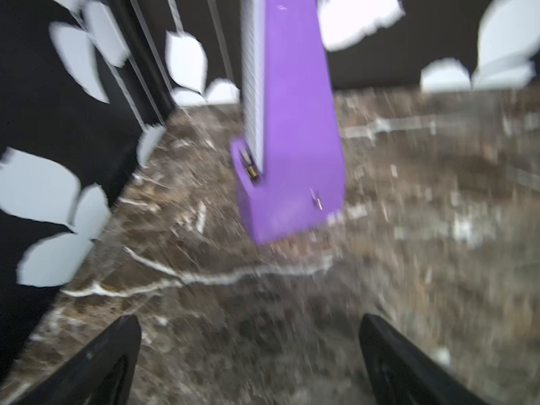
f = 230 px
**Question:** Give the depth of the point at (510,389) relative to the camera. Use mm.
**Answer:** It's 162 millimetres away.

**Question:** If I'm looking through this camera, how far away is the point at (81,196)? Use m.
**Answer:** It's roughly 0.290 metres from the lens.

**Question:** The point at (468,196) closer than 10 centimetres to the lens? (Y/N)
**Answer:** N

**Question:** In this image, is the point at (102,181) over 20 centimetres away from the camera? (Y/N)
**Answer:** Y

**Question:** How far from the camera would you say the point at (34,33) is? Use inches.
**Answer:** About 9.0 inches from the camera.

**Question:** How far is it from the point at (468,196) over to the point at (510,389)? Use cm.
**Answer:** About 15.4 centimetres apart.

